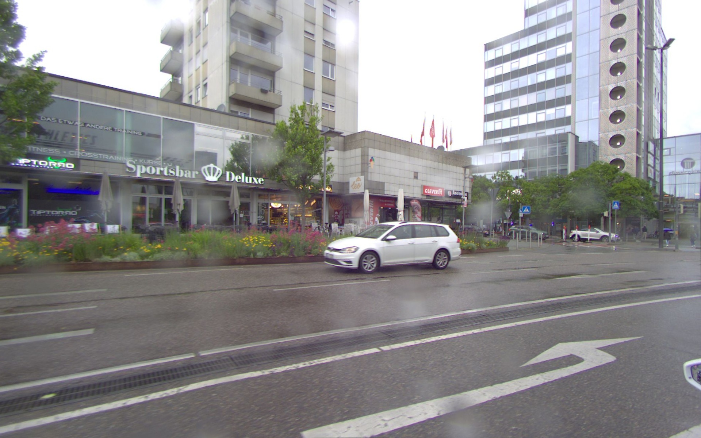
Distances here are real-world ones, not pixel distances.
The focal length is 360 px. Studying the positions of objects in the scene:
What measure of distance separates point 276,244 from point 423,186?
2163 cm

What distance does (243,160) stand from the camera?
28220mm

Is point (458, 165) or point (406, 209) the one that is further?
point (458, 165)

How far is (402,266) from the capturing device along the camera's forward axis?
35.3ft

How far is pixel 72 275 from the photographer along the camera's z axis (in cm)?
820

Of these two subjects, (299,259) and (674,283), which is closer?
(674,283)

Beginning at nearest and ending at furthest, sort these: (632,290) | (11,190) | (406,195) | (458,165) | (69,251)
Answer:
1. (632,290)
2. (69,251)
3. (11,190)
4. (406,195)
5. (458,165)

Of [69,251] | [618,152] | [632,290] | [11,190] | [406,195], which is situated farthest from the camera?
[618,152]

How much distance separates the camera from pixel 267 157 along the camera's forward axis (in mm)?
22309

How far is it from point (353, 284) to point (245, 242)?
13.3ft

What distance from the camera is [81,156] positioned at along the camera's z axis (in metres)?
17.8

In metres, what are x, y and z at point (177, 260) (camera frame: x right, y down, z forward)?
(-5.06, 1.07, 10.33)

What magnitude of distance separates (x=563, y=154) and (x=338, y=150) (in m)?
48.0

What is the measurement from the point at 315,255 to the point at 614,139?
2467 inches

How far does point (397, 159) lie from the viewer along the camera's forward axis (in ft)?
97.2

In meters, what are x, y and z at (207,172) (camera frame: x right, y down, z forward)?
(-8.81, -2.84, 21.71)

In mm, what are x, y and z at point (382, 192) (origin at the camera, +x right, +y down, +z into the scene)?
(2270, -2247, 28412)

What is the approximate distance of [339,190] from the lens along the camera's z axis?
1119 inches

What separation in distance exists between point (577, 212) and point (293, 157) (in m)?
44.4

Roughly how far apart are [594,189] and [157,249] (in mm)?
54527

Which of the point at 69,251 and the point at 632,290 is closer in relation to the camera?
the point at 632,290

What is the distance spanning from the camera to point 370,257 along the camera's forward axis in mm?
10098

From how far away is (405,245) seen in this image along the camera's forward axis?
10.7m
